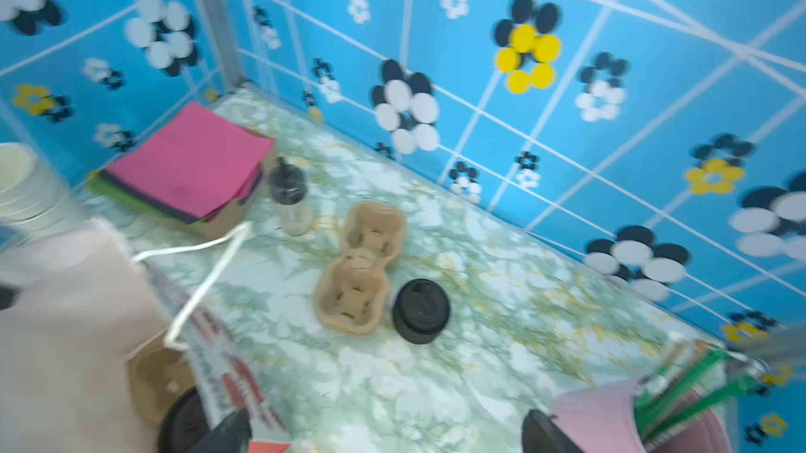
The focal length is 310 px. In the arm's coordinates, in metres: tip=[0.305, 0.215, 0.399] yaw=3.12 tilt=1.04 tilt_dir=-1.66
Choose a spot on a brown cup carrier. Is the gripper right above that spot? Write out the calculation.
Brown cup carrier: at (352, 290)
Going straight down, the gripper lands at: (348, 452)
Error right in the picture ~ -0.005 m
Error up in the picture ~ 0.210 m
Picture right, in the arm's axes = (cos(yaw), sin(yaw)) = (cos(3.12), sin(3.12)) = (-1.000, 0.022)
Picture up, in the arm's axes = (-sin(yaw), cos(yaw)) = (-0.022, -1.000)
Move = error right * picture right + error up * picture up = -0.005 * (-1.000, 0.022) + 0.210 * (-0.022, -1.000) = (0.000, -0.210) m
New position = tip + move = (0.305, 0.215) + (0.000, -0.210) = (0.305, 0.005) m
Length of the move = sqrt(0.000**2 + (-0.210)**2) = 0.210 m
Lined up (within 0.02 m)? 0.210 >= 0.02, so no
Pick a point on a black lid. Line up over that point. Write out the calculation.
Black lid: at (420, 312)
Going straight down, the gripper lands at: (348, 452)
Error right in the picture ~ 0.098 m
Error up in the picture ~ 0.167 m
Picture right, in the arm's axes = (cos(yaw), sin(yaw)) = (cos(3.12), sin(3.12)) = (-1.000, 0.022)
Picture up, in the arm's axes = (-sin(yaw), cos(yaw)) = (-0.022, -1.000)
Move = error right * picture right + error up * picture up = 0.098 * (-1.000, 0.022) + 0.167 * (-0.022, -1.000) = (-0.102, -0.165) m
New position = tip + move = (0.305, 0.215) + (-0.102, -0.165) = (0.203, 0.050) m
Length of the move = sqrt((-0.102)**2 + (-0.165)**2) = 0.194 m
Lined up before the move (within 0.02 m)? 0.194 >= 0.02, so no
